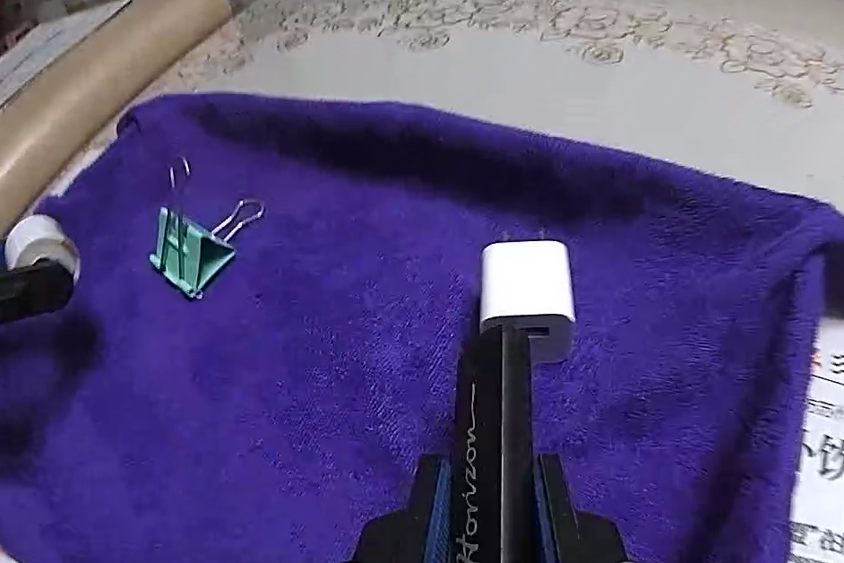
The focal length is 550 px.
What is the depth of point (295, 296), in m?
0.197
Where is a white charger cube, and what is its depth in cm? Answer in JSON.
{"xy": [524, 277], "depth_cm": 15.9}
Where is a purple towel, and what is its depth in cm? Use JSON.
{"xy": [156, 447], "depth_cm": 16.8}
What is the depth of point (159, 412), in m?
0.176
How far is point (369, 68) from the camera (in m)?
0.305
